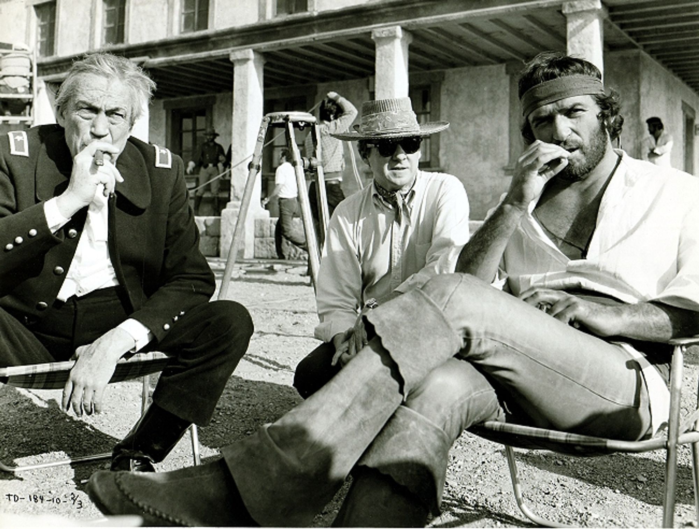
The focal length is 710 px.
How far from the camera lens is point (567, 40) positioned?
9.81 m

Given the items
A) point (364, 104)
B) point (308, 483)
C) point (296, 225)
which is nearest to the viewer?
point (308, 483)

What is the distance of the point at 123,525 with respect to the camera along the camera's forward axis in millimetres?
1654

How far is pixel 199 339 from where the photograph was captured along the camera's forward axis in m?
2.57

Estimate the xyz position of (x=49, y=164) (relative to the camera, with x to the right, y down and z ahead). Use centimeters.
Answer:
(-114, -38, 268)

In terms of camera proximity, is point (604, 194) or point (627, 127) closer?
point (604, 194)

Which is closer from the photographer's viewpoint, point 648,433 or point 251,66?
point 648,433

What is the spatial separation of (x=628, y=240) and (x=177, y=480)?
151cm

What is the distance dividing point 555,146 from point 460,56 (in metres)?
11.5

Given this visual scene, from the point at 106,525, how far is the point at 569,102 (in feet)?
6.22

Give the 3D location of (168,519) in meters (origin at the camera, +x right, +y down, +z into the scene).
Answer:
(-0.41, 0.58, 1.61)

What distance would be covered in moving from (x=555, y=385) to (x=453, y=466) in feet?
4.10

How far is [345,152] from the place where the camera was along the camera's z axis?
1444 cm

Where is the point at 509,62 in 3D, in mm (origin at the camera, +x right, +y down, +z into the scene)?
(3008, -3788, 13234)

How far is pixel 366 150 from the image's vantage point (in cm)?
297

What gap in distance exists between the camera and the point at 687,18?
10.7 meters

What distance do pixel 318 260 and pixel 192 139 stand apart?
13242 millimetres

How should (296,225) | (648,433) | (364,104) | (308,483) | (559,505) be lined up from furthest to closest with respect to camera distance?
(296,225)
(364,104)
(559,505)
(648,433)
(308,483)

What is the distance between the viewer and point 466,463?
302 centimetres

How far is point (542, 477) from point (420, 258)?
1021 mm

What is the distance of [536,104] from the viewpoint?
2.41 meters

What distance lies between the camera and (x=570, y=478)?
287 centimetres
